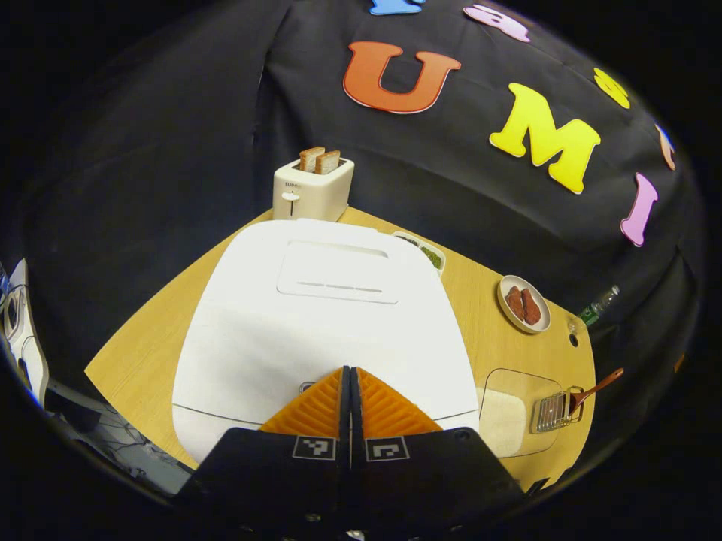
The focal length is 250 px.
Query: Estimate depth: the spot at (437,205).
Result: around 24.7 in
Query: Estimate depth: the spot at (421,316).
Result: around 7.3 in
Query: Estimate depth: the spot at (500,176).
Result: around 20.4 in
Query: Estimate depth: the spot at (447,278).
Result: around 20.1 in
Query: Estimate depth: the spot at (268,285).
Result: around 7.0 in
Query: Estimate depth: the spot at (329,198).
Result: around 17.3 in
